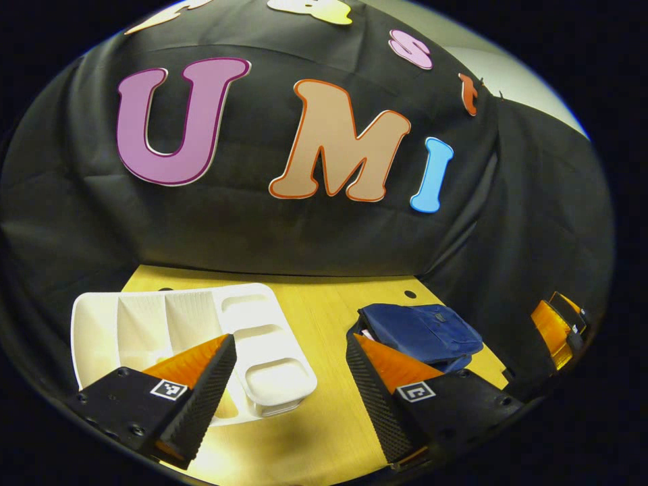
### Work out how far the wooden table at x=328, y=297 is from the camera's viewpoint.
About 62.9 cm.

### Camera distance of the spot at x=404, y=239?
The spot at x=404, y=239 sits about 64.9 cm away.

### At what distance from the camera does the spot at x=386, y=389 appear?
Around 7.5 cm.

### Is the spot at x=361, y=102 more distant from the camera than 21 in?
No

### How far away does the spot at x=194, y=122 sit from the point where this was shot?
Depth: 26.7 cm.

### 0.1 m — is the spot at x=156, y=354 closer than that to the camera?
No

